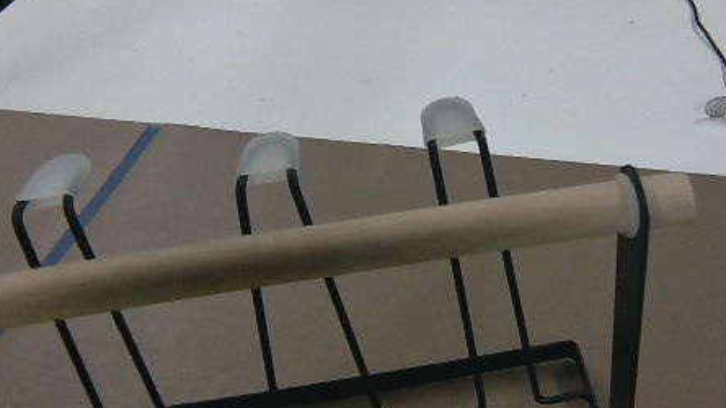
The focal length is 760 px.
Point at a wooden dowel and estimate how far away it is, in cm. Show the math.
Pixel: (597, 209)
Edge pixels: (280, 231), (288, 281)
Size in the image = sqrt((288 - 280)**2 + (281 - 231)**2) = 51 px
Real size ~ 1.3 cm
Distance = focal length * real size / size in the image = 760 * 1.3 / 51 = 19.4 cm
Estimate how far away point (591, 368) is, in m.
0.357
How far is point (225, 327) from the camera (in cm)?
39.2
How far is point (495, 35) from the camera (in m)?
0.758
